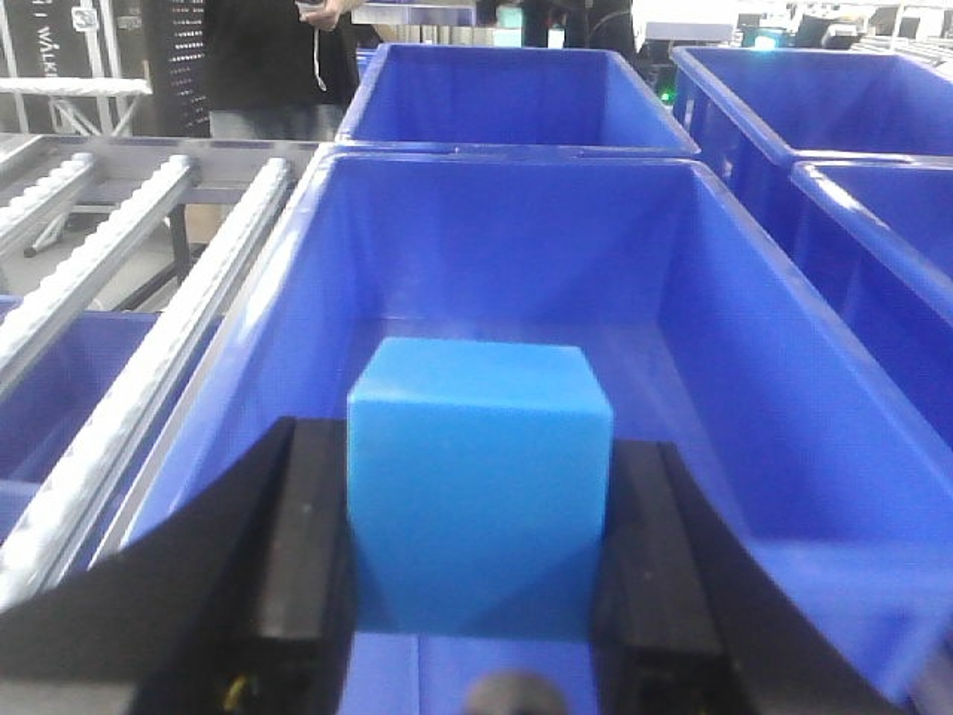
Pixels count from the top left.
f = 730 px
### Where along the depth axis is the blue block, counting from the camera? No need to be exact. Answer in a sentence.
I'd estimate 96mm.

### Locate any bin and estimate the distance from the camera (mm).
(507,252), 691mm

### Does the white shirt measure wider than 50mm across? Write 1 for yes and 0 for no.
There isn't a white shirt in this view.

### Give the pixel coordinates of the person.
(277,67)

